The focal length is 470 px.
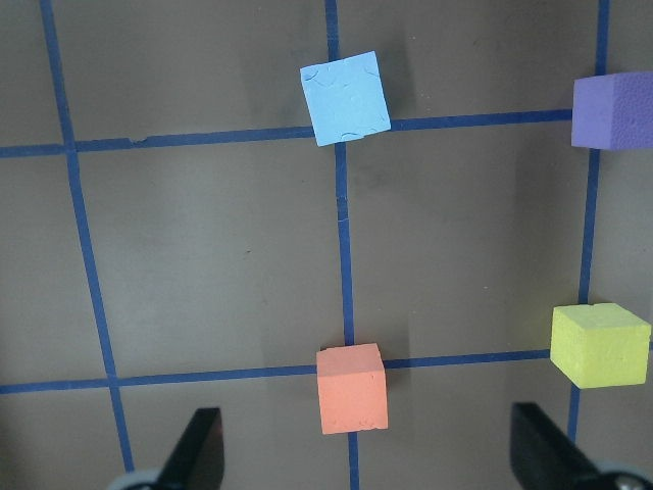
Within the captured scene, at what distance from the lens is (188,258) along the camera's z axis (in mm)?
453

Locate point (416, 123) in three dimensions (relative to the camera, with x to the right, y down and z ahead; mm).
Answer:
(79, -110, 427)

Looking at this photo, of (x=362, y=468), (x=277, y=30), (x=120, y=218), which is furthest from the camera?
(x=362, y=468)

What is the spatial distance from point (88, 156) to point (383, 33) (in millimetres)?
284

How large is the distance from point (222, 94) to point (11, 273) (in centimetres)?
26.7

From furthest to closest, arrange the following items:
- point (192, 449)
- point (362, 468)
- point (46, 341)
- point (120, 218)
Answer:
point (362, 468)
point (46, 341)
point (120, 218)
point (192, 449)

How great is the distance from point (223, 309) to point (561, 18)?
403 mm

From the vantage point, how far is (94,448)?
0.502 m

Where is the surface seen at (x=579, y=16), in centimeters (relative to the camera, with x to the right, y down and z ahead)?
(21.6, -19.7, 40.7)

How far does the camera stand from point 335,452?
0.509 meters

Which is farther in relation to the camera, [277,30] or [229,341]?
[229,341]

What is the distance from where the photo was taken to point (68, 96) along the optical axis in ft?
1.362

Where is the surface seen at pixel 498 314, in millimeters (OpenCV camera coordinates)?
(170, 70, 474)

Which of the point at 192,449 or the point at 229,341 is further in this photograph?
the point at 229,341

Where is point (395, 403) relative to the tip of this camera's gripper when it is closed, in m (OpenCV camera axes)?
(0.058, 0.108, 0.336)

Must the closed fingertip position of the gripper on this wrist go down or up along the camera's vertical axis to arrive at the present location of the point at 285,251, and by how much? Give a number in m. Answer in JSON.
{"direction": "up", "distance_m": 0.051}

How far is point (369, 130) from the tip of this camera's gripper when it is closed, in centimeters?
25.7

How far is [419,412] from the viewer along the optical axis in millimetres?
499

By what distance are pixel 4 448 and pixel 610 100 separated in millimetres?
667

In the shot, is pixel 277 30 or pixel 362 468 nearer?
pixel 277 30

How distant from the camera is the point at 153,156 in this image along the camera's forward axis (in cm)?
42.9

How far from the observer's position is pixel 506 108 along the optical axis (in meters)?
0.425

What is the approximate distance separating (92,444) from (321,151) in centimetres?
39.0

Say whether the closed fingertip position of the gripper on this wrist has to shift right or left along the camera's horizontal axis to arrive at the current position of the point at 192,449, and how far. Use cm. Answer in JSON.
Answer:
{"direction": "left", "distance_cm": 4.6}

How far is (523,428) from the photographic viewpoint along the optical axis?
0.134 metres

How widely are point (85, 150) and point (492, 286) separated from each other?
40.2 centimetres

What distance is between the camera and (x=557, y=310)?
467 mm
